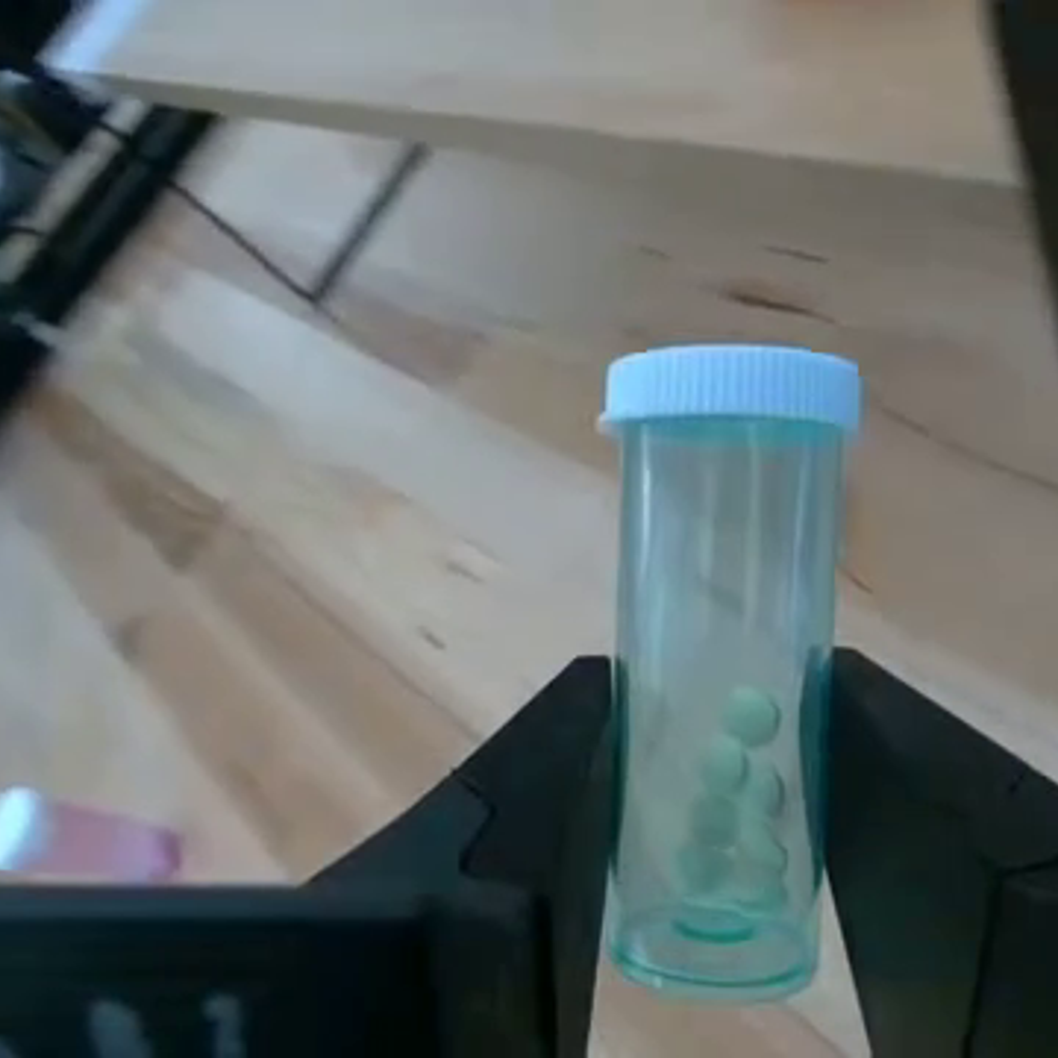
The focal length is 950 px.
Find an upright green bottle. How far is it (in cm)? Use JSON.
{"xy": [730, 662], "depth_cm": 9.4}
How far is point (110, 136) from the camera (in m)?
0.68
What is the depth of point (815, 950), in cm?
9.5
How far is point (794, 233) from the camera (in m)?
0.34
